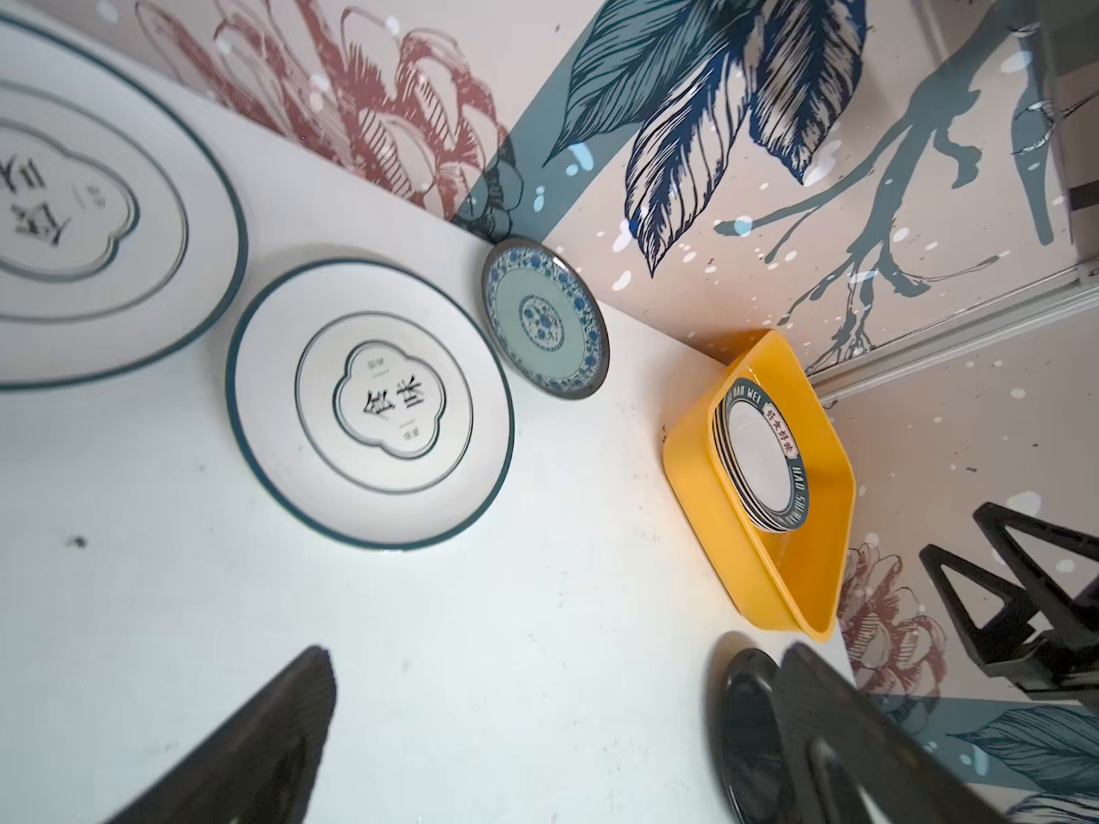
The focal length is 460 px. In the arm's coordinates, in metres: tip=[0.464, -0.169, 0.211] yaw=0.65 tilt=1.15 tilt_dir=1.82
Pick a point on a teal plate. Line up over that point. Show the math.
Teal plate: pixel (539, 304)
Where the gripper would land: (278, 685)
Gap right in the picture ≈ 0.145 m
Gap up in the picture ≈ 0.293 m
Picture right, in the arm's axes = (cos(yaw), sin(yaw)) = (cos(0.65), sin(0.65)) = (0.796, 0.605)
Picture up, in the arm's axes = (-sin(yaw), cos(yaw)) = (-0.605, 0.796)
Move = gap right * picture right + gap up * picture up = 0.145 * (0.796, 0.605) + 0.293 * (-0.605, 0.796) = (-0.062, 0.321) m
Goal = tip + move = (0.464, -0.169) + (-0.062, 0.321) = (0.402, 0.152) m
Length of the move = sqrt((-0.062)^2 + 0.321^2) = 0.327 m
Already lined up (within 0.02 m)? 0.327 >= 0.02, so no
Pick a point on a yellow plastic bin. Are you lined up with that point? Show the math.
Yellow plastic bin: pixel (750, 564)
Where the gripper would land: (278, 685)
Gap right in the picture ≈ 0.373 m
Gap up in the picture ≈ 0.092 m
Picture right, in the arm's axes = (cos(yaw), sin(yaw)) = (cos(0.65), sin(0.65)) = (0.796, 0.605)
Picture up, in the arm's axes = (-sin(yaw), cos(yaw)) = (-0.605, 0.796)
Move = gap right * picture right + gap up * picture up = 0.373 * (0.796, 0.605) + 0.092 * (-0.605, 0.796) = (0.241, 0.299) m
Goal = tip + move = (0.464, -0.169) + (0.241, 0.299) = (0.705, 0.130) m
Length of the move = sqrt(0.241^2 + 0.299^2) = 0.384 m
Lined up (within 0.02 m)? 0.384 >= 0.02, so no
